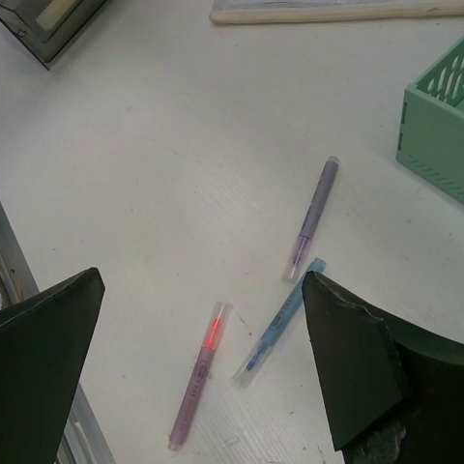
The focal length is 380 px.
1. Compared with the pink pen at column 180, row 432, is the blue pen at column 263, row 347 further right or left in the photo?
Right.
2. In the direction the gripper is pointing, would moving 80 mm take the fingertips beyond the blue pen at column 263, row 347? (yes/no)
Yes.
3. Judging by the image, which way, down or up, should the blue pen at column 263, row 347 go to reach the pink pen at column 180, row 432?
Down.
